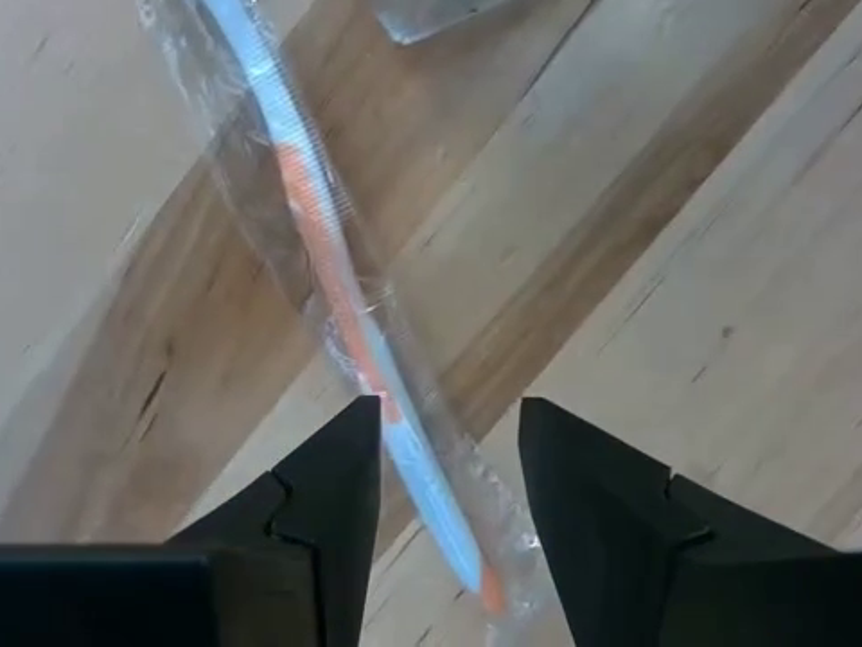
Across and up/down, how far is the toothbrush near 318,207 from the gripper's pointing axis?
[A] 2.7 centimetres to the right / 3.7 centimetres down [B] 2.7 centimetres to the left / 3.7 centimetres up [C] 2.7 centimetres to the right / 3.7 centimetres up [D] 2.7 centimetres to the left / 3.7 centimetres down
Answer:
B
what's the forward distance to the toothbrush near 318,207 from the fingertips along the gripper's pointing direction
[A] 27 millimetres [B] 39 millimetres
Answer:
A
